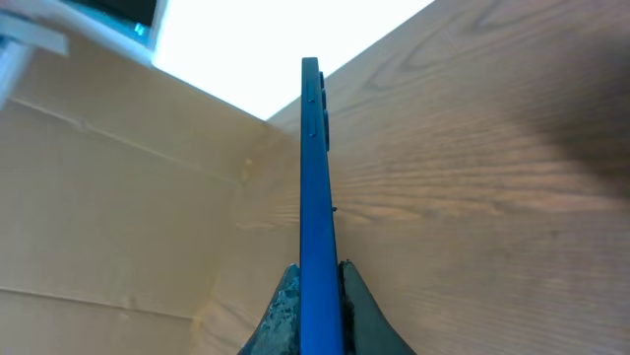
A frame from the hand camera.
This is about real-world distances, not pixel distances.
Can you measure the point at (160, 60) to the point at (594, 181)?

~91.8 centimeters.

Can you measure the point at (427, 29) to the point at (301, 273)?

~51.3 centimeters.

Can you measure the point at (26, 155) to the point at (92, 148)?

~11.7 centimeters.

